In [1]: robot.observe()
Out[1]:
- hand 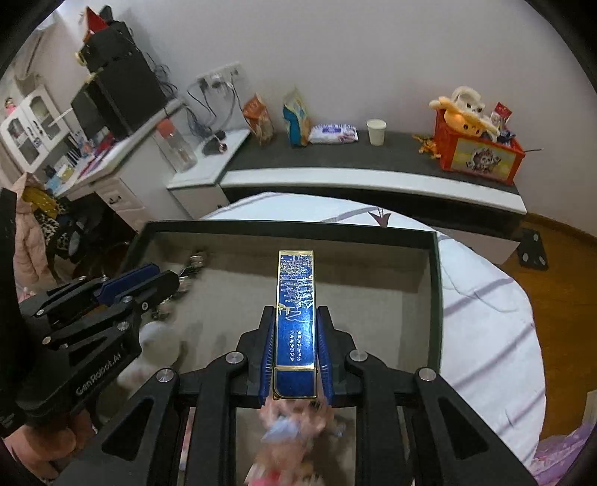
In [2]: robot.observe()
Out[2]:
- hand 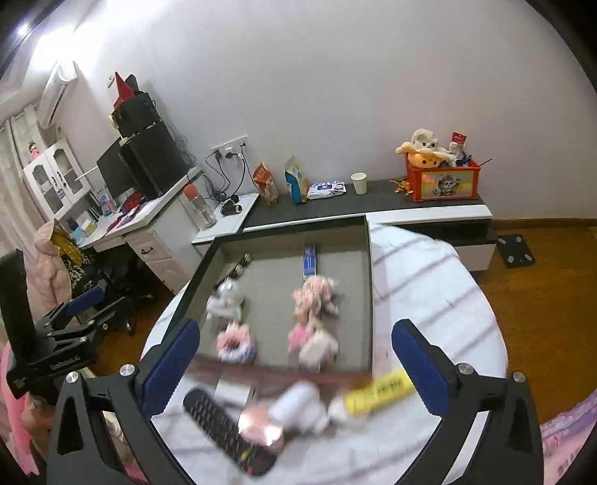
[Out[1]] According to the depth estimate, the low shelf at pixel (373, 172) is 68.7 centimetres from the camera.
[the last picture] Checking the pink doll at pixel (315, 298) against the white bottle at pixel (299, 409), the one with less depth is the white bottle.
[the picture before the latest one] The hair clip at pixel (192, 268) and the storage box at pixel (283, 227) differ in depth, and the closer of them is the storage box.
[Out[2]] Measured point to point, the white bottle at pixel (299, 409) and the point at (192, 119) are 137.7 centimetres apart.
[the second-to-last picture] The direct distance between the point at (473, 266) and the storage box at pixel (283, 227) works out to 17.4 centimetres.
